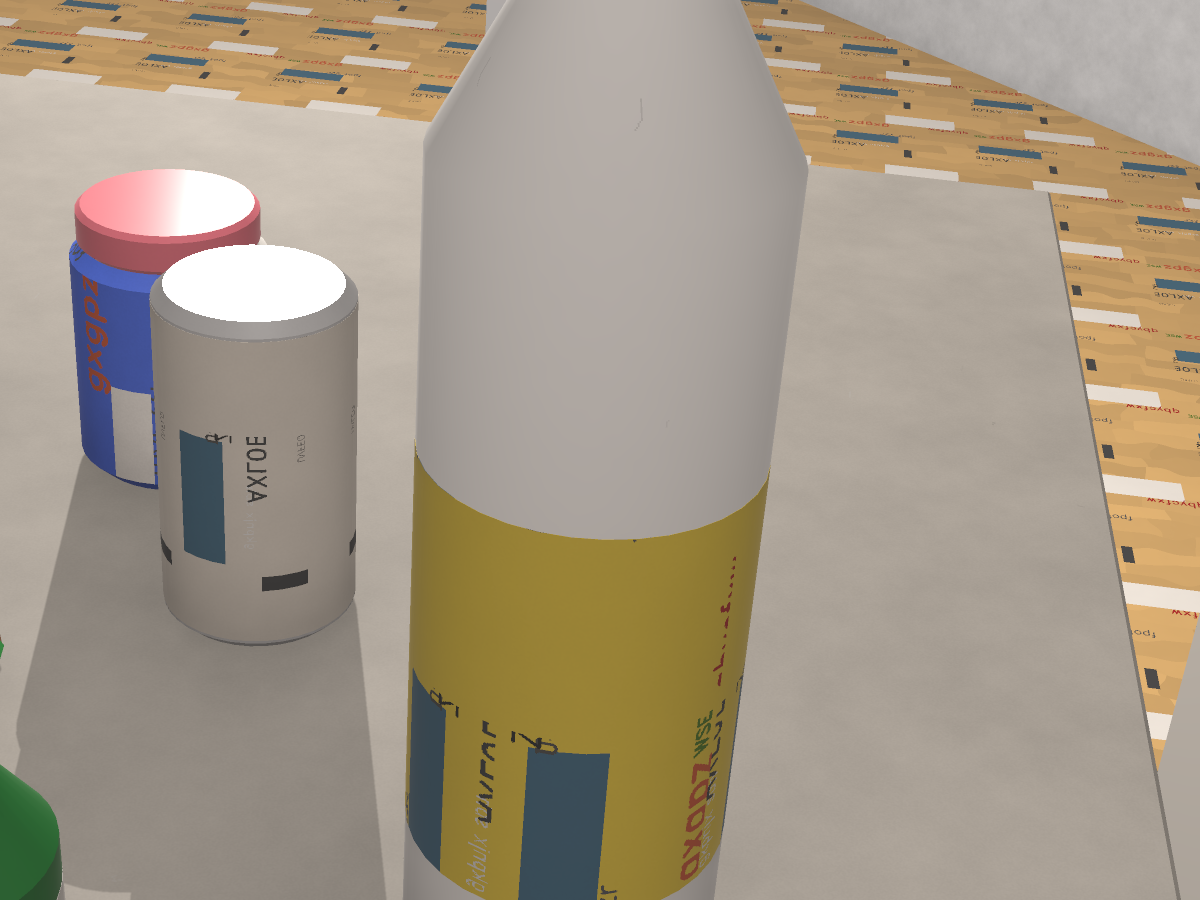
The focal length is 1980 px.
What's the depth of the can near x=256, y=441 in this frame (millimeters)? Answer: 626
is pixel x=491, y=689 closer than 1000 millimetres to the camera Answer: yes
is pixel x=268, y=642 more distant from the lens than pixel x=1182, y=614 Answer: no
